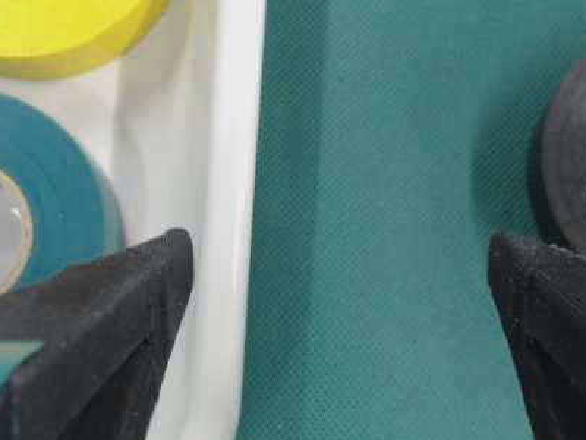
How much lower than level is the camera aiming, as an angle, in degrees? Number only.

79

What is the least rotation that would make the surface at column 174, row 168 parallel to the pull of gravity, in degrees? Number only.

87

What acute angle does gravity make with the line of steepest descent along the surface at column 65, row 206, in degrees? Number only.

86

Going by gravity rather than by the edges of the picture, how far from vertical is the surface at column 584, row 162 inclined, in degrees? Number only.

89

